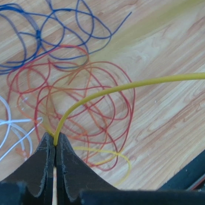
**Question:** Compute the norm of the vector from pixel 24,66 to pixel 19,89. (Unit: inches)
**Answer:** 1.3in

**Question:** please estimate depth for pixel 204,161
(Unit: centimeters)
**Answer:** 39.6cm

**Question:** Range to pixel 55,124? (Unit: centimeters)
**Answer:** 32.6cm

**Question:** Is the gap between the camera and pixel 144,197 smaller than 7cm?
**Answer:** Yes

